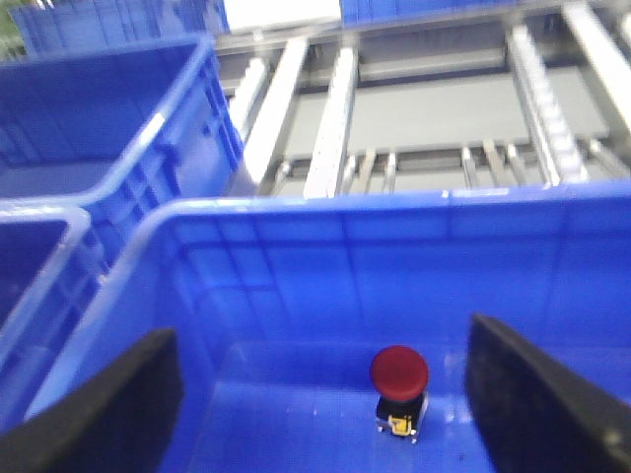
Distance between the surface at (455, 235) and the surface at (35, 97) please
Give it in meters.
0.621 meters
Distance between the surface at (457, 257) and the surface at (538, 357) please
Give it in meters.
0.240 meters
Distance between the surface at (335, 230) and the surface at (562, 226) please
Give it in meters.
0.141 meters
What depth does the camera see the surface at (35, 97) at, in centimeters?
66.7 centimeters
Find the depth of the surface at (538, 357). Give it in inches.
3.7 inches
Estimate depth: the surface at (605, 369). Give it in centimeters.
36.2 centimeters
